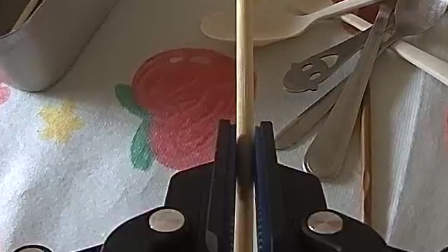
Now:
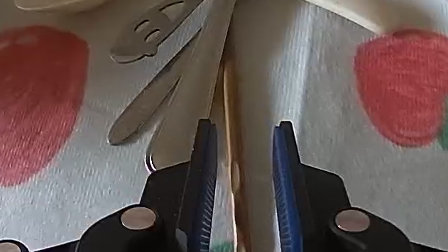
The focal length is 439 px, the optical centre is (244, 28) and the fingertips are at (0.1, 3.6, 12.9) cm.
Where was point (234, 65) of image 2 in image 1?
[369, 106]
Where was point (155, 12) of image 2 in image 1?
[316, 59]
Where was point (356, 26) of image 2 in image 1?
out of view
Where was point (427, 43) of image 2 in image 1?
out of view
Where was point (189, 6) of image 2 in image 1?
[341, 58]
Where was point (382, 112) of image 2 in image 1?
out of view
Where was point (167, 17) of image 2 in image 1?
[325, 64]
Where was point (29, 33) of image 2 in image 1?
[201, 54]
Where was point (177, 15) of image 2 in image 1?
[332, 64]
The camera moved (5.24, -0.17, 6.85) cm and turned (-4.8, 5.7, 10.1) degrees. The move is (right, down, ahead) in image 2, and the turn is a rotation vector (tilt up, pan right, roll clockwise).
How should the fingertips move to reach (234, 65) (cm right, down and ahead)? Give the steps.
Same point in image 1: (369, 106)
Lens distortion: too large to triangulate
Depth by eye ≈ 16.8 cm
Right of the camera = (x - centre x) * depth / focal length = (234 - 244) * 16.8 / 439 = -0.4 cm
Down from the camera = (y - centre y) * depth / focal length = (65 - 28) * 16.8 / 439 = 1.4 cm
Offset = (right, down, depth) - fingertips = (-0.4, 1.4, 16.8) - (0.1, 3.6, 12.9) = (-0.5, -2.2, 3.9) cm
If I closed now, would that point be between the fingertips? no
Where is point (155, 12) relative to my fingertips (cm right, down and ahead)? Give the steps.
Same point in image 1: (316, 59)
Lens distortion: small
Corrected for the turn = (316, 59) rotated by (4.8, -5.7, -10.1) degrees = (273, 13)
Disparity in x = 273 - 155 = 118 px
Pixels from centre = 273 - 244 = 29 px
Depth = (focal length * move right - pixels from centre * move ahead) / disparity = (439 * 5.24 - 29 * 6.85) / 118 = (2300.36 - 198.65) / 118 = 2101.71 / 118 = 17.8 cm
Right of the camera = (x - centre x) * depth / focal length = (155 - 244) * 17.8 / 439 = -3.6 cm
Down from the camera = (y - centre y) * depth / focal length = (12 - 28) * 17.8 / 439 = -0.6 cm
Offset = (right, down, depth) - fingertips = (-3.6, -0.6, 17.8) - (0.1, 3.6, 12.9) = (-3.7, -4.2, 4.9) cm
If I closed now, would that point be between the fingertips? no
